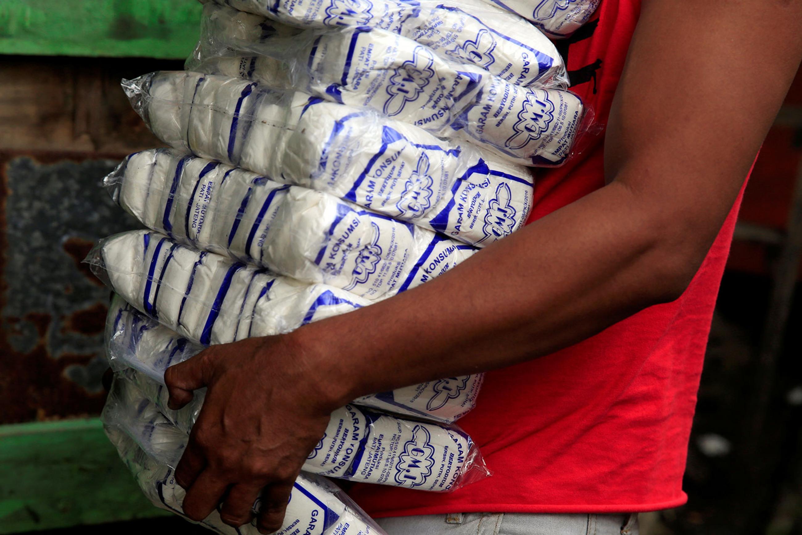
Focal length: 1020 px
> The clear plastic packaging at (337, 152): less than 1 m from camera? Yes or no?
Yes.
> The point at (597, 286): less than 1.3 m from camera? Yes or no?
Yes.
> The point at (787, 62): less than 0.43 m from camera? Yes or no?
No.
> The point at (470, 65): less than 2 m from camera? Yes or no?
Yes.
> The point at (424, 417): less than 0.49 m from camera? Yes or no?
No.
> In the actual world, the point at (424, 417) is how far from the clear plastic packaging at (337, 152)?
0.250 m.
